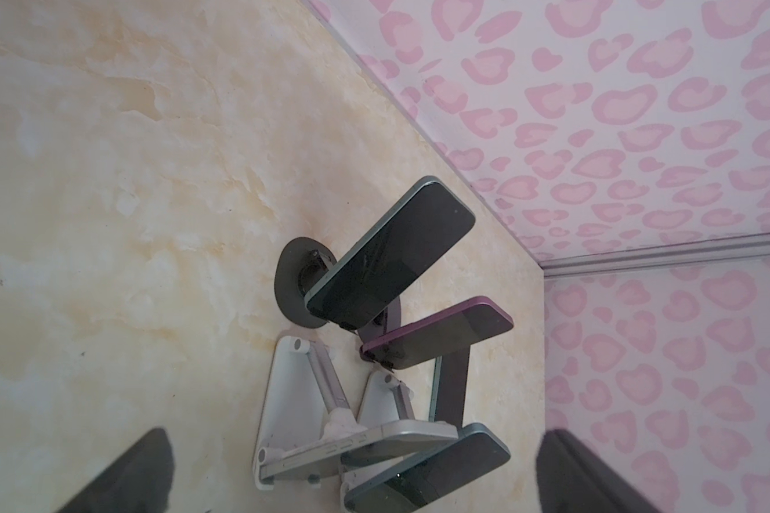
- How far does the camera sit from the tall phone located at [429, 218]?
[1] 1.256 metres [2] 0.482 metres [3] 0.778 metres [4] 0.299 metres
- [4]
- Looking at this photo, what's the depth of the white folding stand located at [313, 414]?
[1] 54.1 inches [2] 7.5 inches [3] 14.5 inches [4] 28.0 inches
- [3]
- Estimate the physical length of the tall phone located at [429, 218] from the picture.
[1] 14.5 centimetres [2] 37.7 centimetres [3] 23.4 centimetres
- [1]
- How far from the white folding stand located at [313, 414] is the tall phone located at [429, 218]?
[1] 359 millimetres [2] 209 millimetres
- [2]
